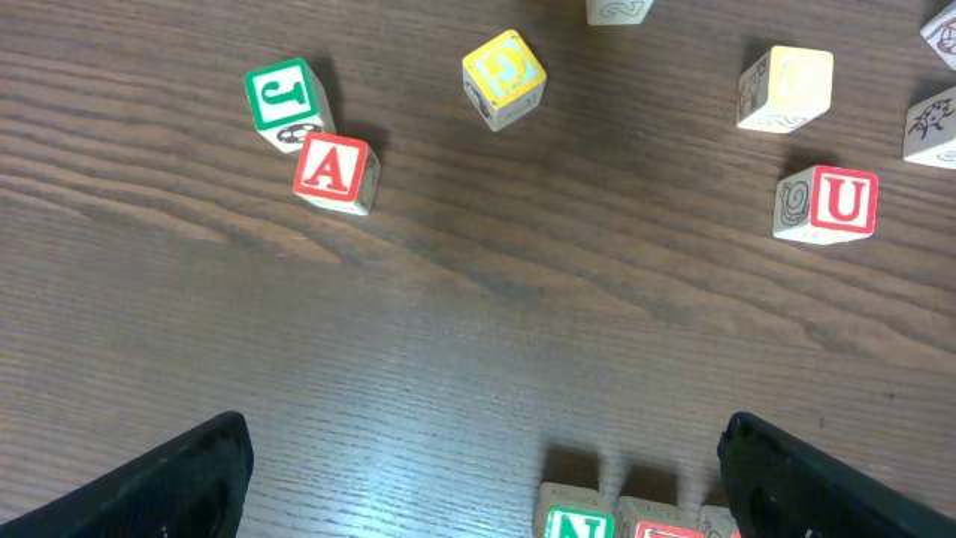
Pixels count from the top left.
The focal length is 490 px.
> Sweeping the red-bordered cube near (x=339, y=166) closer to the yellow cube near (x=784, y=96): fingers go on which side of the red-bordered cube near (x=339, y=166), left or right, in the camera view?
Left
> Which direction, left or right, is a sideways-moving arm going if it passes over the red-bordered cube near (x=339, y=166) before the yellow cube near (x=784, y=96)?
Right
